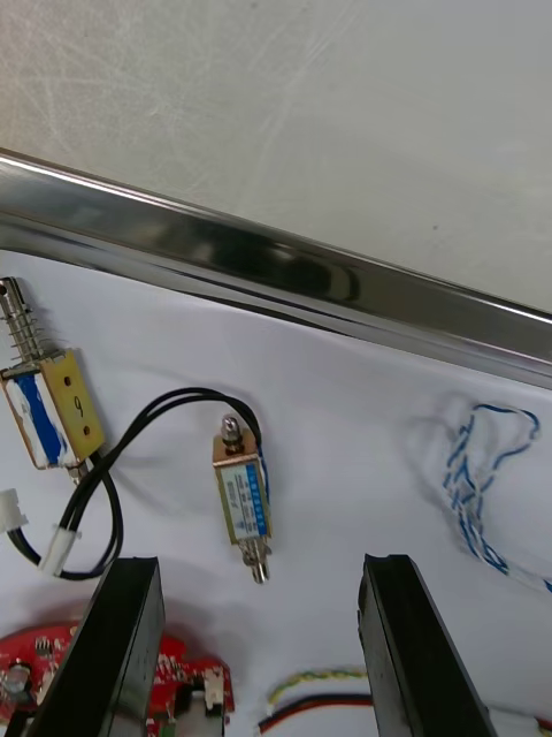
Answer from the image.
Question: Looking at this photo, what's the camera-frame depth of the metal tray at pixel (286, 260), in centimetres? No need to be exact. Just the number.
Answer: 10

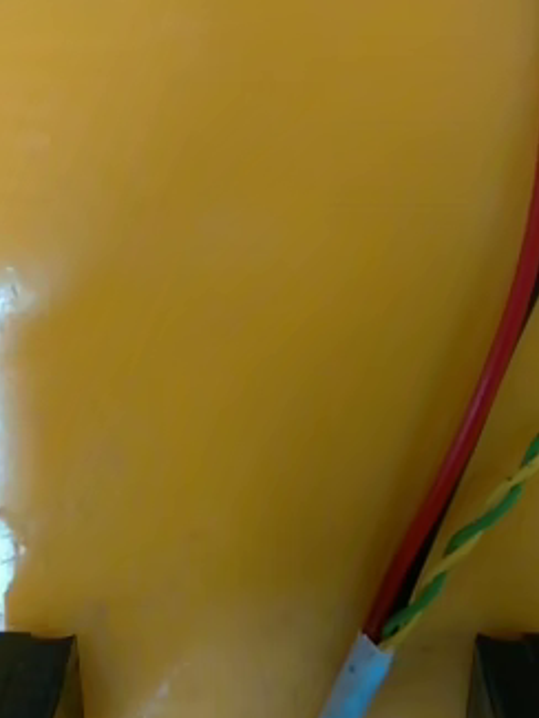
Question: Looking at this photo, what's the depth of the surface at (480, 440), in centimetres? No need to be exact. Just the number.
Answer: 9

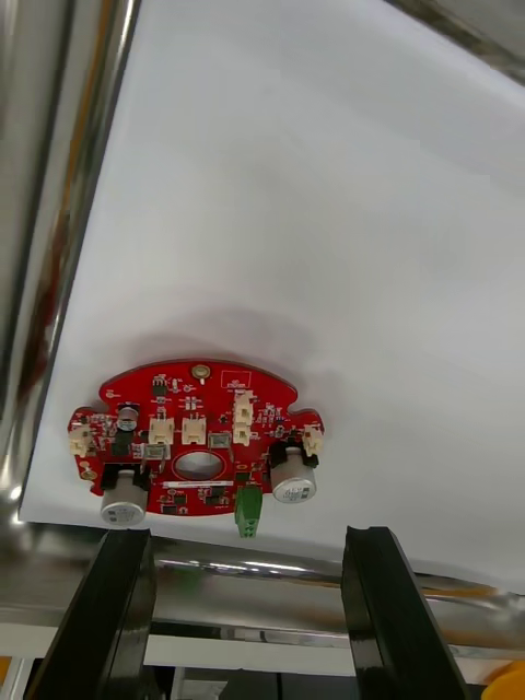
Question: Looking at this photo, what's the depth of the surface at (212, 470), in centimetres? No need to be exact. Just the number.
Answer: 17

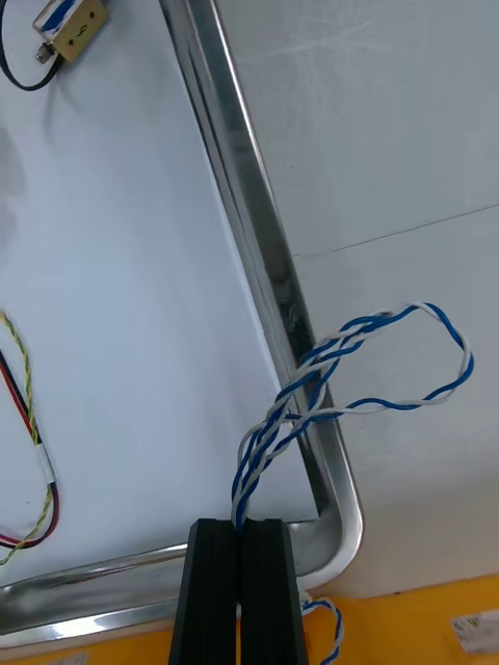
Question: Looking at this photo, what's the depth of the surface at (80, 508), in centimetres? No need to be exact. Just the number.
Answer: 24

